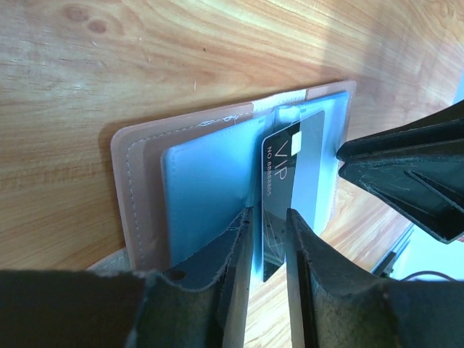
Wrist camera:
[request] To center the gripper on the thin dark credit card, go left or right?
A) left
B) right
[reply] B
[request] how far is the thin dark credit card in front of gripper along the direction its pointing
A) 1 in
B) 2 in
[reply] A
